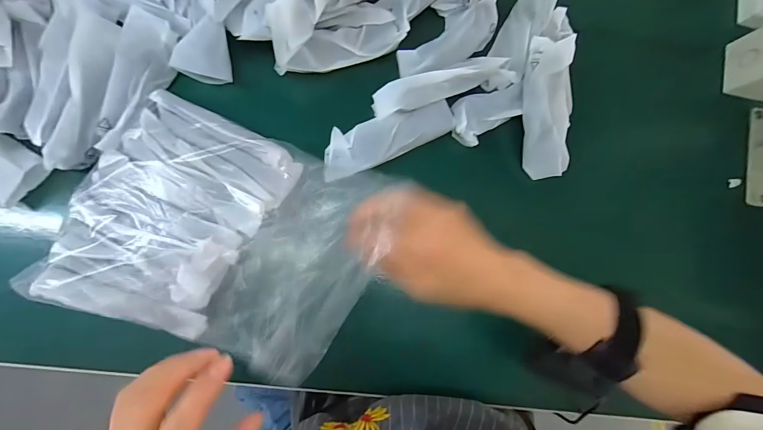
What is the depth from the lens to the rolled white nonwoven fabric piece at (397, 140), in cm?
38.0
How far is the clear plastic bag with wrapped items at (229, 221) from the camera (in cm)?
34.5
